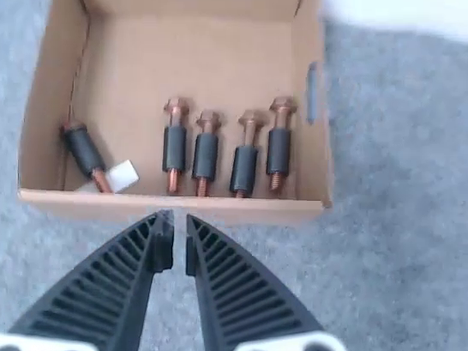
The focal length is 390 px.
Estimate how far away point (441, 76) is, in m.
0.332
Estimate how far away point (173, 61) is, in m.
0.335
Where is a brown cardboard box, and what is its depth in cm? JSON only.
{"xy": [220, 31], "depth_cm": 34.5}
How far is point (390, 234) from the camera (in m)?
0.291
